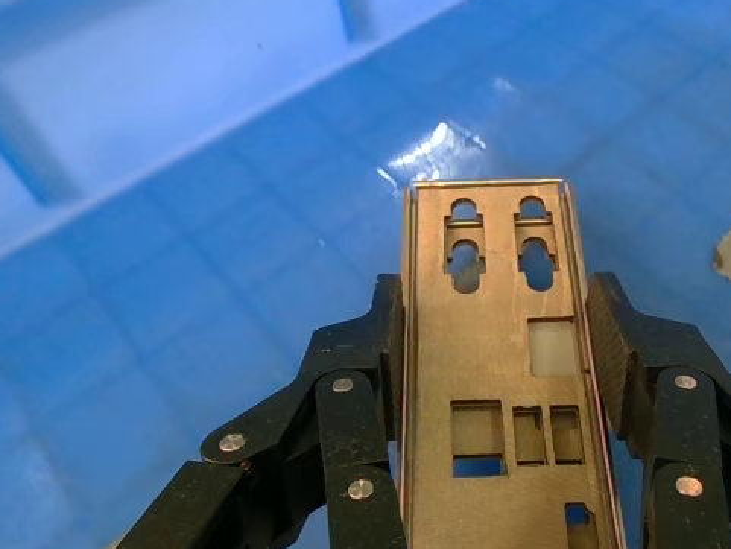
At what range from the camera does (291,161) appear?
226 millimetres

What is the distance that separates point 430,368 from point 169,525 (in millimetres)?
78

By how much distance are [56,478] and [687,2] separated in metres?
0.27

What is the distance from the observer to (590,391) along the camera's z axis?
0.478 feet

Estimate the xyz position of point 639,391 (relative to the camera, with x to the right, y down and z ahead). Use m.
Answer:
(0.053, 0.023, 0.122)

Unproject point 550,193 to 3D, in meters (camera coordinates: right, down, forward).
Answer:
(0.052, -0.022, 0.179)

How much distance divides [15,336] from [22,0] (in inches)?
3.53

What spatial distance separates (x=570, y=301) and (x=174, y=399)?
0.10 meters

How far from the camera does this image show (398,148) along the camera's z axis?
224mm

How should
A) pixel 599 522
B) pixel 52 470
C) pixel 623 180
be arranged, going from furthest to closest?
pixel 623 180, pixel 52 470, pixel 599 522

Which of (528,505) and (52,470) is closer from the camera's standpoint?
(528,505)

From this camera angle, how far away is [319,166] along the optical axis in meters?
0.22

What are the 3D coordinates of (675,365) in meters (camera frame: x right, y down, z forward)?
(0.058, 0.017, 0.117)

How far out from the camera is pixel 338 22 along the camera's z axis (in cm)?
24.1

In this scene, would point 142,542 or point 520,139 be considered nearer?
point 142,542

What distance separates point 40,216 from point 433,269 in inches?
4.98

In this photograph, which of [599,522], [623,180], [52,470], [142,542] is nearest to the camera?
[142,542]

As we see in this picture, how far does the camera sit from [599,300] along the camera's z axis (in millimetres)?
147

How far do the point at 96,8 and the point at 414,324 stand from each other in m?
0.12

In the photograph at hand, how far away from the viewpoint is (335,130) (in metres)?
0.23

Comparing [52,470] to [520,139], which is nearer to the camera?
[52,470]

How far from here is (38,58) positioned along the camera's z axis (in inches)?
7.52

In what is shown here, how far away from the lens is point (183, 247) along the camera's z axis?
210mm
